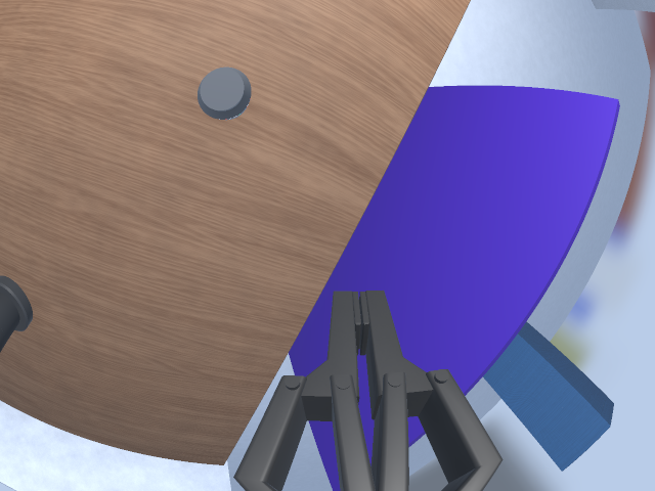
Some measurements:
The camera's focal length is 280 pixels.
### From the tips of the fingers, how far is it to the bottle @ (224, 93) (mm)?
Looks like 157 mm.

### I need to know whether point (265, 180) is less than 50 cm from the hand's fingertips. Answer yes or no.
yes

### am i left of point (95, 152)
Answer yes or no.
no

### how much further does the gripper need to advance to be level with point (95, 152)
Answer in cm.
About 13.2 cm, forward only.

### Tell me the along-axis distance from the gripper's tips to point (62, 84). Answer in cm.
That'd be 12.8 cm.

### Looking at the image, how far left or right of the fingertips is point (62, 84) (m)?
Best guess: 0.290 m to the left.

